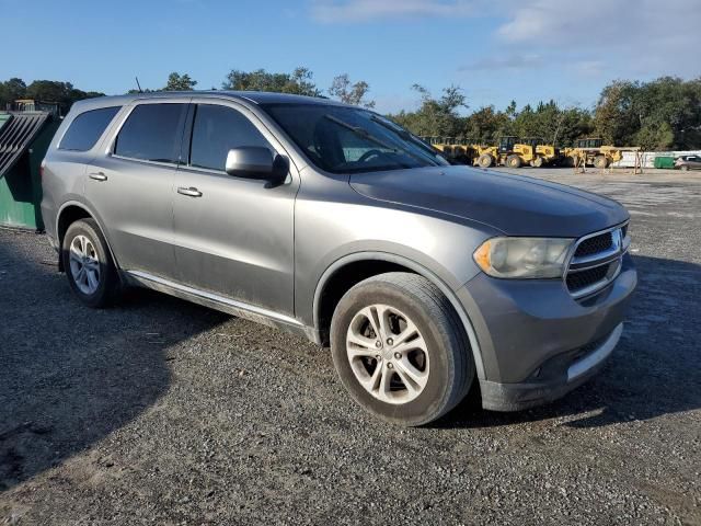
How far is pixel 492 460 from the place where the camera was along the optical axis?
2.85m

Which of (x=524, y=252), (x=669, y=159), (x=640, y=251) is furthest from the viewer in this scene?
(x=669, y=159)

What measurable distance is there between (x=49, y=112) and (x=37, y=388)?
615cm

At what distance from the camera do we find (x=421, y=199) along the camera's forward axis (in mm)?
3059

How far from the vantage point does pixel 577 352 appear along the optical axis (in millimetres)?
2945

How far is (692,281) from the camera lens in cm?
623

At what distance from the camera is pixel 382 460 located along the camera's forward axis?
9.27 ft

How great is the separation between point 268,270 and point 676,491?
2.41 meters

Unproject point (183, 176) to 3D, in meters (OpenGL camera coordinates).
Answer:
(-1.17, 0.60, -4.09)

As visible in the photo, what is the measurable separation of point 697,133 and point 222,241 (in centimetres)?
7467

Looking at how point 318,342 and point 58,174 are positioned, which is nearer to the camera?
point 318,342

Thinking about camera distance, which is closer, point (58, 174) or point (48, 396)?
point (48, 396)

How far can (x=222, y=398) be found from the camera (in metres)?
3.46

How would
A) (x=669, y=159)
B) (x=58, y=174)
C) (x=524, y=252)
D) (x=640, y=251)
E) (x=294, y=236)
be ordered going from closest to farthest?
(x=524, y=252), (x=294, y=236), (x=58, y=174), (x=640, y=251), (x=669, y=159)

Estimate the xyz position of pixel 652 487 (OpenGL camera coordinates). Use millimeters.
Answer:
(1377, -1022, -2658)

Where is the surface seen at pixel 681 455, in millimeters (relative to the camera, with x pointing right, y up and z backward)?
(1664, -965, -2926)

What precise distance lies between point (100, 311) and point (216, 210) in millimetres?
1929

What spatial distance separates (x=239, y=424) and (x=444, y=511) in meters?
1.22

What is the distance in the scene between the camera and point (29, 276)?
20.7ft

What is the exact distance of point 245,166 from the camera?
3408 mm

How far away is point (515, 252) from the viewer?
2775 mm

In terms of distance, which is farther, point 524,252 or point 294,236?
point 294,236

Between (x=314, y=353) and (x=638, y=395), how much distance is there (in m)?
2.11
